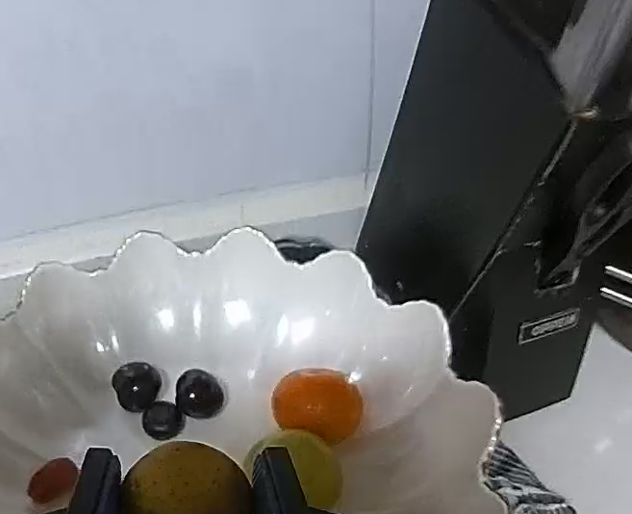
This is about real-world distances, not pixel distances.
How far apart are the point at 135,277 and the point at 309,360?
11.3 centimetres

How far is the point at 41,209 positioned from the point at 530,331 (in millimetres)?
305

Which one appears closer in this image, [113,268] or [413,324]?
[413,324]

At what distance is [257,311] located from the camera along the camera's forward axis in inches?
13.51

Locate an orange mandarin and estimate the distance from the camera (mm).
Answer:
(317, 404), 286 mm

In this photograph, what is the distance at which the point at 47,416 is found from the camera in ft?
0.97

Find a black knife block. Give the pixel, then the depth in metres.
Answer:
(476, 212), 0.272 metres

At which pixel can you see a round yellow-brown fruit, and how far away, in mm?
(188, 501), 106 mm

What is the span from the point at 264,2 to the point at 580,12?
0.21 metres

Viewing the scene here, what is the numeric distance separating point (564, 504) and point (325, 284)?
0.18 metres

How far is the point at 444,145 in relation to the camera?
0.29 m

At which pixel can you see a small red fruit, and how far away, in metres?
[53, 478], 0.262 metres

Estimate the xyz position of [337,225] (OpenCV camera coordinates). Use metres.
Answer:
(0.016, -0.023, 0.431)

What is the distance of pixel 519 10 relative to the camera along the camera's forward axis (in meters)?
0.23

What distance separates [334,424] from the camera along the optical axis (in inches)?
11.24

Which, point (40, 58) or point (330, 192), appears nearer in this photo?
point (40, 58)

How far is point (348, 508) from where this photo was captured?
271 mm

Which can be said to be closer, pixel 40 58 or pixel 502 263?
pixel 502 263

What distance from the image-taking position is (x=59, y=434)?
29.4cm

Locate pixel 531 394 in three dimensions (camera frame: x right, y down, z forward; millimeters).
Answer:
(129, 76, 326)

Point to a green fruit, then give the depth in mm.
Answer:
(313, 462), 252 mm

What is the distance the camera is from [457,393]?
275 millimetres

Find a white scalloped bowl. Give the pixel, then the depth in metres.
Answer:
(418,356), 0.300 metres
